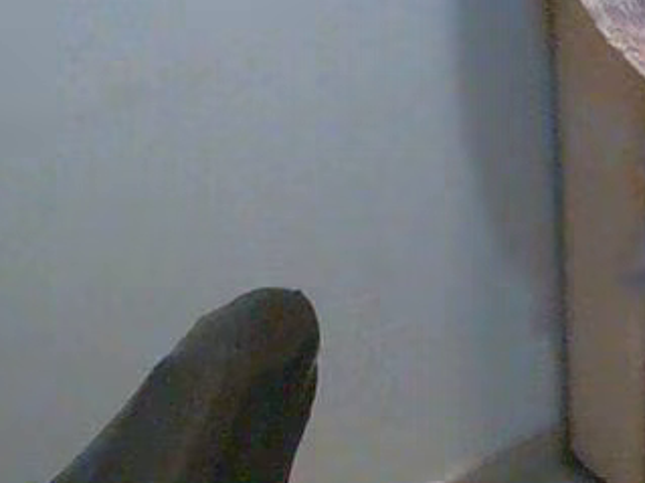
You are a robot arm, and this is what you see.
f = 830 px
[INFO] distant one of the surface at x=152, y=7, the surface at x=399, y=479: the surface at x=399, y=479
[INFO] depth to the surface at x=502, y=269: 917 mm
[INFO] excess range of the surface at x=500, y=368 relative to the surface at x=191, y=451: 914 mm
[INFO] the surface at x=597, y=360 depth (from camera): 961 mm
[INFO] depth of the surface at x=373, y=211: 818 mm
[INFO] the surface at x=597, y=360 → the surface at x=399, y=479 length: 279 mm
